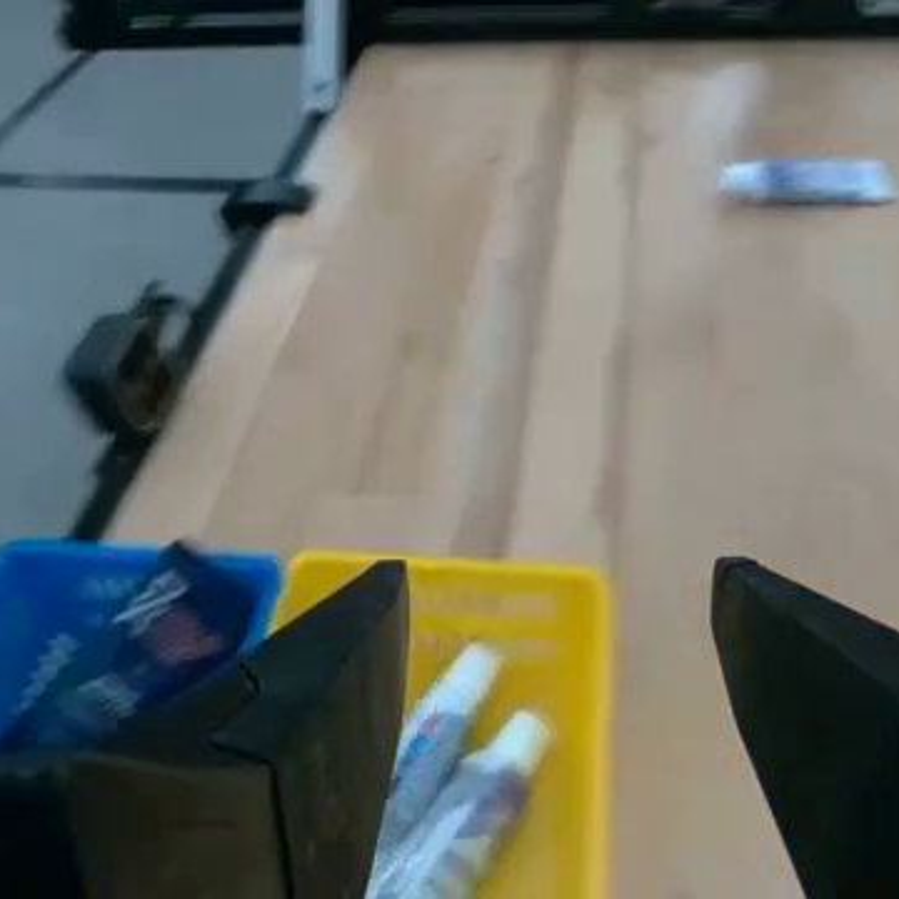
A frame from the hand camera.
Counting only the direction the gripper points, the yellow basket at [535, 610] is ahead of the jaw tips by 15.1 centimeters.
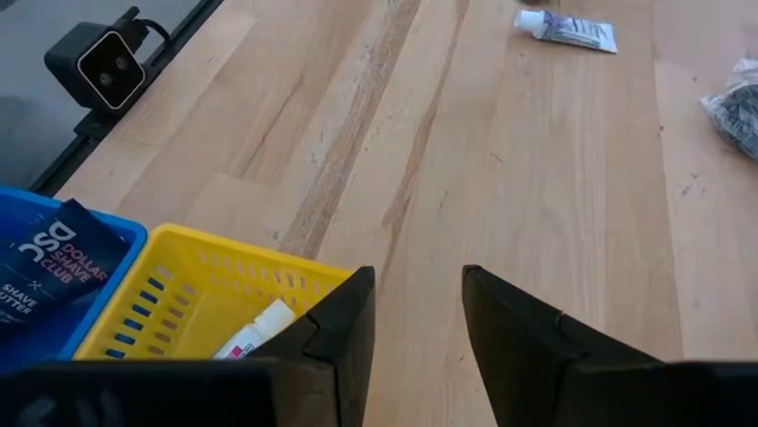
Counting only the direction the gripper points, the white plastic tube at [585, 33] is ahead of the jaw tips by 30.9 centimeters.
